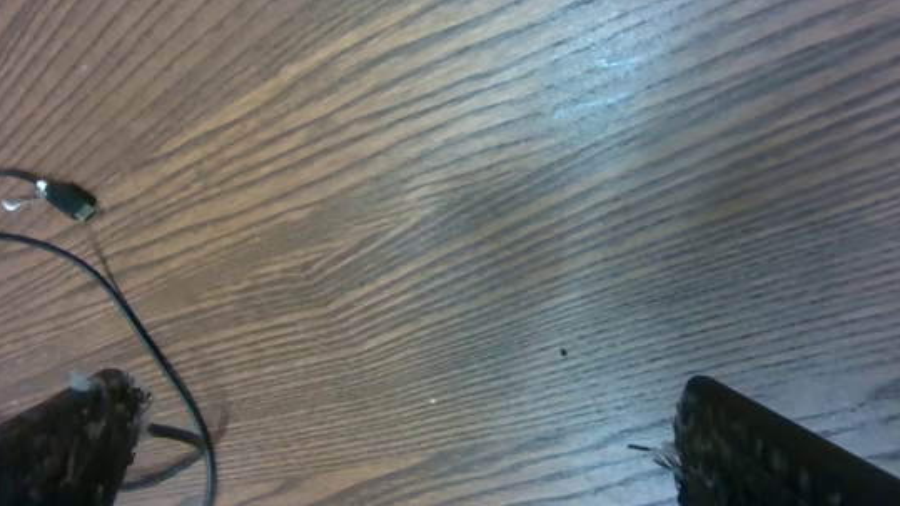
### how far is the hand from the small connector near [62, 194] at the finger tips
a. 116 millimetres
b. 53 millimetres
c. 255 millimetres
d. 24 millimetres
c. 255 millimetres

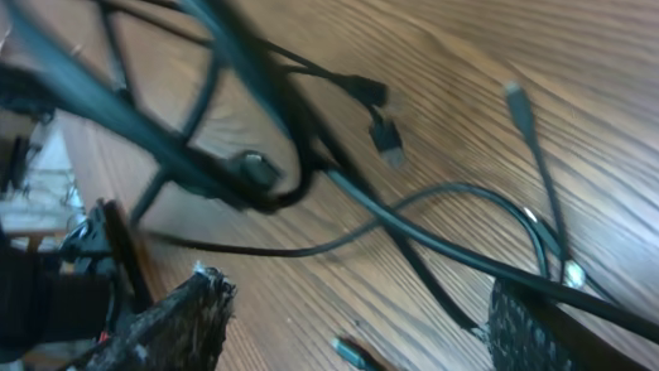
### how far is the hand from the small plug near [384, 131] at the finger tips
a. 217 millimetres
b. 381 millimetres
a. 217 millimetres

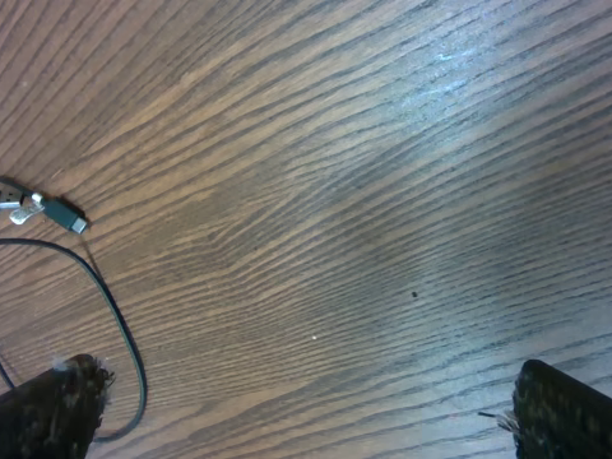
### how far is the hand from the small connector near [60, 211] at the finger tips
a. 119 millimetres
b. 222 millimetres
b. 222 millimetres

